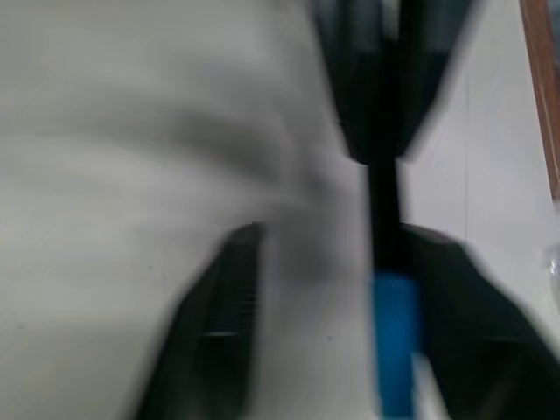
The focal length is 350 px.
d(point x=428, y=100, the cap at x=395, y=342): 5.7 centimeters
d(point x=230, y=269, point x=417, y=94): 5.8 centimeters
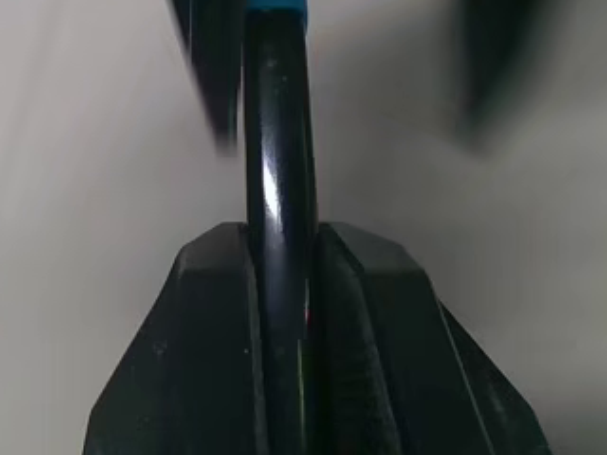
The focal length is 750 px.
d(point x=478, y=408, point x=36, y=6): 30.8 centimeters
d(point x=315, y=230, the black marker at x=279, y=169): 0.9 centimeters
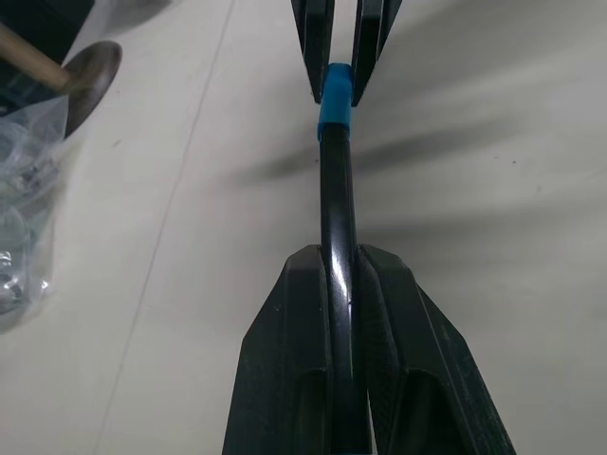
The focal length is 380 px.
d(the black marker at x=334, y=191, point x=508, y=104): 9.6 centimeters
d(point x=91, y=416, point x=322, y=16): 23.5 centimeters
